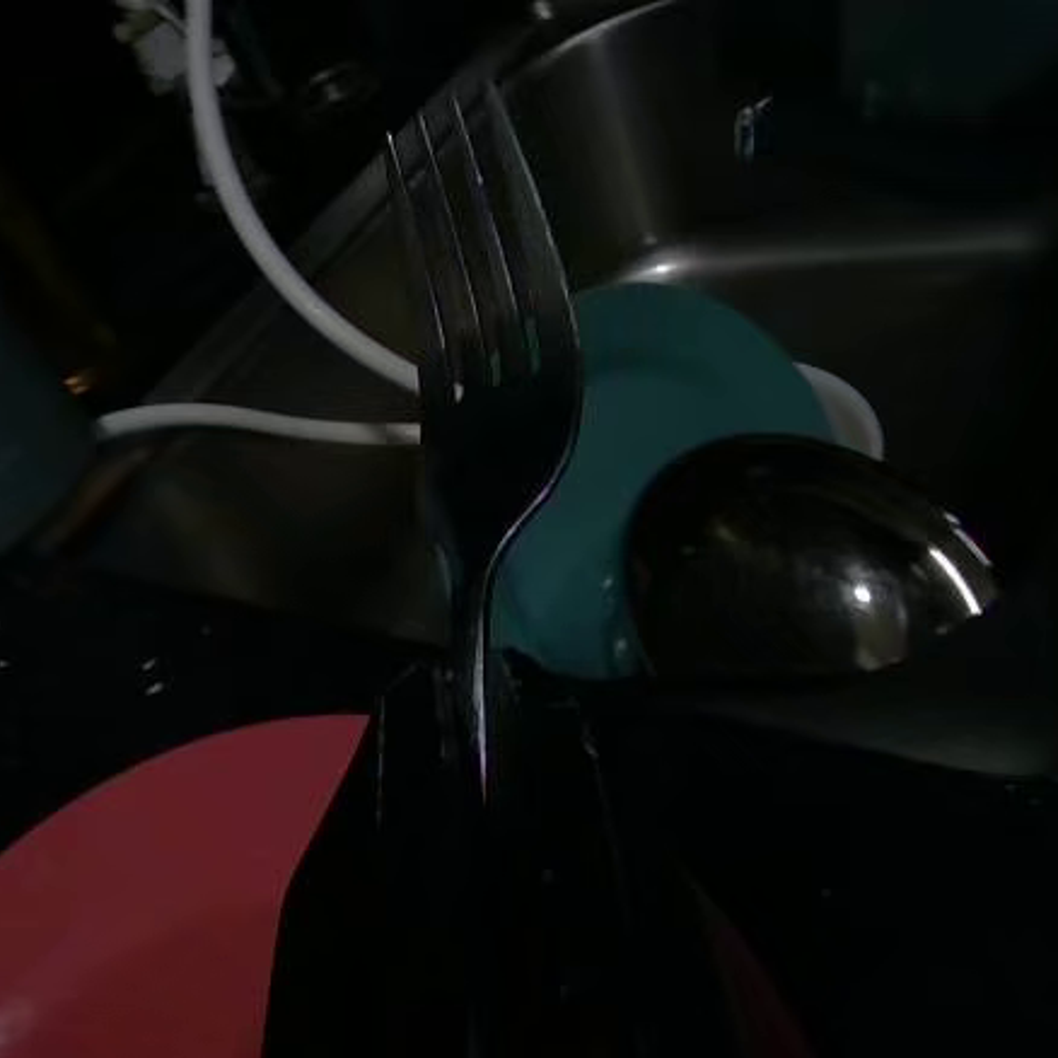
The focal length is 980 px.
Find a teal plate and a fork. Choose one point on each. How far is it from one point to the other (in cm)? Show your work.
Teal plate: at (684, 375), depth ≈ 38.9 cm
Fork: at (486, 271), depth ≈ 13.0 cm
Offset in the image plane ≈ 11.0 cm
Depth offset = 38.9 − 13.0 = 25.9 cm
Straight-line distance = √(offset in the image plane² + depth offset²) = √(11.0² + 25.9²) = 28.1 cm
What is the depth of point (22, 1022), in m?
0.221
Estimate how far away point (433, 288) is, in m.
0.132
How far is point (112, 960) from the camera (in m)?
0.222
